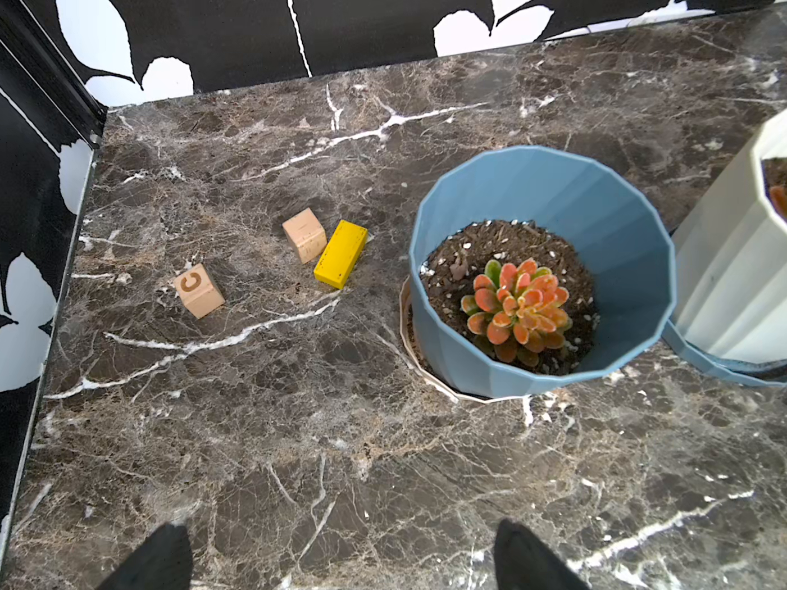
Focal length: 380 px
Query: How much reach is still needed along the approach axis to get level with the yellow block? [metres]
Result: 0.276
